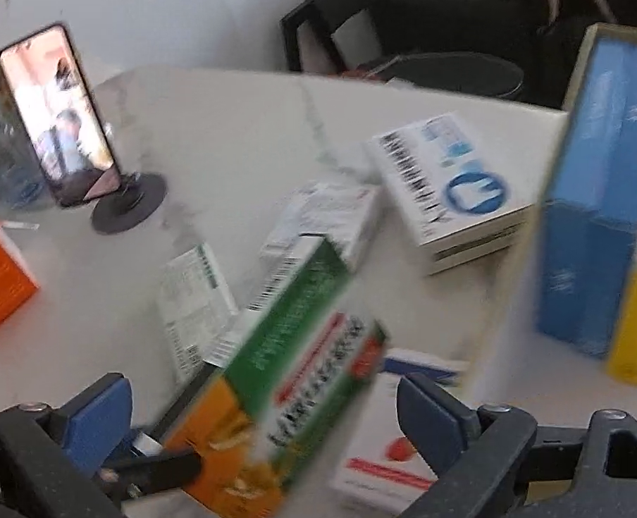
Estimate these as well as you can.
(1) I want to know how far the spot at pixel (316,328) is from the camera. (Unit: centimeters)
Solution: 26.2 centimeters
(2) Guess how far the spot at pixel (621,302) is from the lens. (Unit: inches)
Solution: 8.8 inches
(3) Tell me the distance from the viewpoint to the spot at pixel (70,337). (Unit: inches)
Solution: 15.6 inches
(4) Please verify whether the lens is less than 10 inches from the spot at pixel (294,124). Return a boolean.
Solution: False
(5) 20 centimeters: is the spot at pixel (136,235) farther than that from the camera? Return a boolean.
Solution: True
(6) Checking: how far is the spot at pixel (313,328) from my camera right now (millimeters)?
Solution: 261 millimeters
